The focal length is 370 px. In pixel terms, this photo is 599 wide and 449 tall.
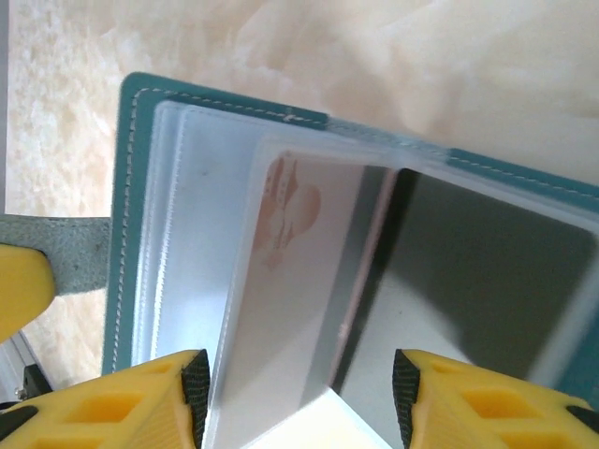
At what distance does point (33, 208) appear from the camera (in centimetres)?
36.0

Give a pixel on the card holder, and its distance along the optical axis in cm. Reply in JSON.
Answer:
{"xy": [126, 215], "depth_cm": 9.5}

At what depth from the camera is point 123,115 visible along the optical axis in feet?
0.288

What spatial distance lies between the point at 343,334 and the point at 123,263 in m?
0.077

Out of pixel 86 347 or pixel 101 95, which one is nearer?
pixel 101 95

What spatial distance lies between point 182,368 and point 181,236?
0.112 ft

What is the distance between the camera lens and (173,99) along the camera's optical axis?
9.0 cm

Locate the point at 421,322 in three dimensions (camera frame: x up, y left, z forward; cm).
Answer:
(-2.9, -3.8, 11.4)

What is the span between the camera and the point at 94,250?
99 mm

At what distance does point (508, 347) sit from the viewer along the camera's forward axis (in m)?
0.100

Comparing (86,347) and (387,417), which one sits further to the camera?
(86,347)

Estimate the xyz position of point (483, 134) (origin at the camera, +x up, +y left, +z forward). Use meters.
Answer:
(0.027, -0.053, 0.105)

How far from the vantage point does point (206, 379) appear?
94 mm

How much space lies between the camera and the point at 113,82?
0.779 ft

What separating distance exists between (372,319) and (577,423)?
0.069m

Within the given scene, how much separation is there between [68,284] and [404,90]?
115mm

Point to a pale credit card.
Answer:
(290,281)

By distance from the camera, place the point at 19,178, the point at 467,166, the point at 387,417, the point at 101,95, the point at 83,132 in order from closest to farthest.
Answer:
the point at 467,166 < the point at 387,417 < the point at 101,95 < the point at 83,132 < the point at 19,178

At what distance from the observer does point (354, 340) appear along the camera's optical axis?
13.1cm
